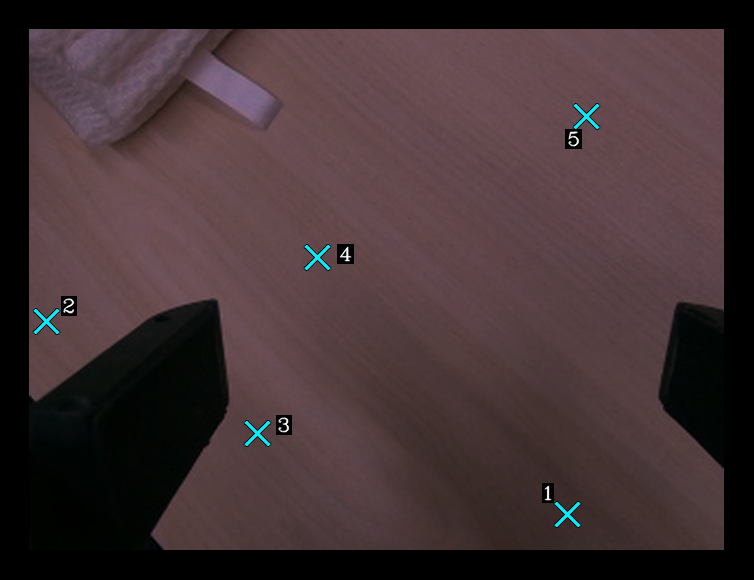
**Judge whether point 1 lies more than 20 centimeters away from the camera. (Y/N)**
N.

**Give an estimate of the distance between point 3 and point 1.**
9.0 centimeters.

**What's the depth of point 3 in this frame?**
14.2 centimeters.

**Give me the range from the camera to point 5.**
13.3 centimeters.

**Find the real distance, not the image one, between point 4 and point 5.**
8.9 centimeters.

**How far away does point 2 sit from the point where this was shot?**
15.9 centimeters.

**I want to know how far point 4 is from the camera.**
14.3 centimeters.

